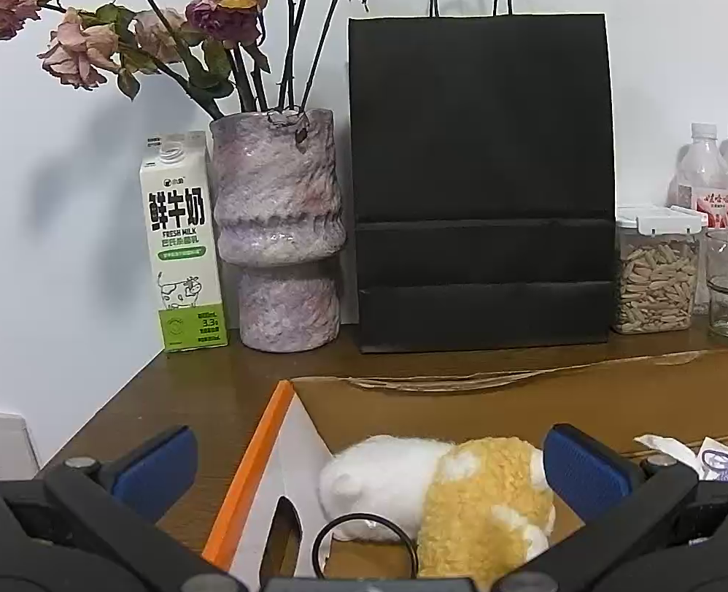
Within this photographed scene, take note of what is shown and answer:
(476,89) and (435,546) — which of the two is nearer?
(435,546)

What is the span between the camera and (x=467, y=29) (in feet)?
1.533

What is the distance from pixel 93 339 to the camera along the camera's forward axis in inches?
27.64

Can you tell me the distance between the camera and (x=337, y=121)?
1.904ft

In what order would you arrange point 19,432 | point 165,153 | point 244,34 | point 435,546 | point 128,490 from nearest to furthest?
point 128,490
point 435,546
point 244,34
point 165,153
point 19,432

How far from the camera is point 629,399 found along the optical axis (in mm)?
306

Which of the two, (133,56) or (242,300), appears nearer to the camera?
(133,56)

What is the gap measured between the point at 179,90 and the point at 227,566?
57.9 cm

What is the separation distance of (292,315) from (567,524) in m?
0.354

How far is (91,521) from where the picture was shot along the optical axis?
0.236 feet

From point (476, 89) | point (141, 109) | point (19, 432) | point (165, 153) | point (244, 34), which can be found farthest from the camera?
point (19, 432)

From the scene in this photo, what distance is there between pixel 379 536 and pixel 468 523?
7.0 centimetres

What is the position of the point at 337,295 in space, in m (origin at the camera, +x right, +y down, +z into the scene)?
(-0.029, -0.001, 0.588)

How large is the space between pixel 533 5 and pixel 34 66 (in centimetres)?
65.3

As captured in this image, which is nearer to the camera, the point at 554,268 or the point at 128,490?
the point at 128,490

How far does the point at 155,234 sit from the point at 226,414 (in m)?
0.223

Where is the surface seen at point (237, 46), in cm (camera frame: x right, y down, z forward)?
(-11.2, -21.9, 43.5)

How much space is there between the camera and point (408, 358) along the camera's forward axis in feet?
1.732

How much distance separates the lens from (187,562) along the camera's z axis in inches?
2.54

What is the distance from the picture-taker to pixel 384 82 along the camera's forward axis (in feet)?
1.596

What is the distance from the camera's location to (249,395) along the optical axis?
468 millimetres

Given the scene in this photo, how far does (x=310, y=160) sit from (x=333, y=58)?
153mm

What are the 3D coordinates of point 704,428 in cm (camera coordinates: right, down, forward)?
(23.0, 9.0, 31.0)
